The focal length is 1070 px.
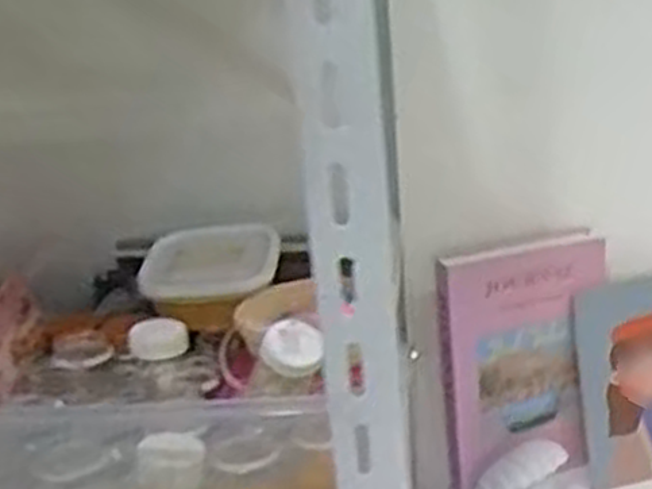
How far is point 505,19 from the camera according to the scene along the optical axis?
3.193 feet

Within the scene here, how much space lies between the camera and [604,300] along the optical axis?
976 millimetres

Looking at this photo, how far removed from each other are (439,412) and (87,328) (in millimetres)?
365

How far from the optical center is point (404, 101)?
948 millimetres

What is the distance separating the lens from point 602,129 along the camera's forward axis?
1.032m

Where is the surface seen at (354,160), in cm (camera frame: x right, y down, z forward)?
(1.6, -4.3, 56.3)

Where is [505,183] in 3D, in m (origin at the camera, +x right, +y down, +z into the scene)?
(0.171, -0.059, 1.018)

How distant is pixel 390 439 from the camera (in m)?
0.630

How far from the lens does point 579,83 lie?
1016 mm

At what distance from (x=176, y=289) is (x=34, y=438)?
0.186 metres

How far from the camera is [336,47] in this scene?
53.9 centimetres

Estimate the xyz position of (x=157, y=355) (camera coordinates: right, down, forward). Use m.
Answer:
(-0.118, 0.082, 0.809)

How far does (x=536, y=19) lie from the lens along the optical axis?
0.983 metres

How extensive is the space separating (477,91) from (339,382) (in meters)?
0.464

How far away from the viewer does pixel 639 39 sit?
39.93 inches

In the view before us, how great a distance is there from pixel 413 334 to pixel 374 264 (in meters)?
0.409
